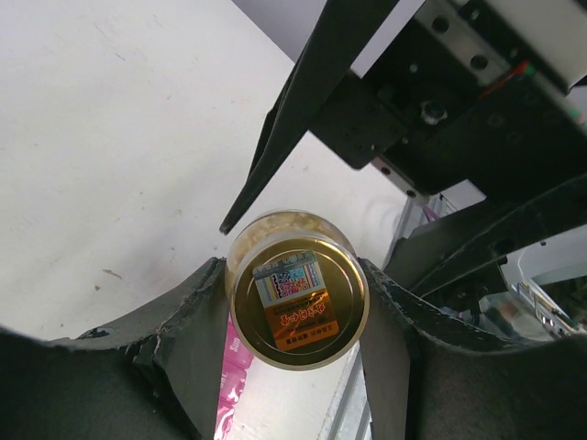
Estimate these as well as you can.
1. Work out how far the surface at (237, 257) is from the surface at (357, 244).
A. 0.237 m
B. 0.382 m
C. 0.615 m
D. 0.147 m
B
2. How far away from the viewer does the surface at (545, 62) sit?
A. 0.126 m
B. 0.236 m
A
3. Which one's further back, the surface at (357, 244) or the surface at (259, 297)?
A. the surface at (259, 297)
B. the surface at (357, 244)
B
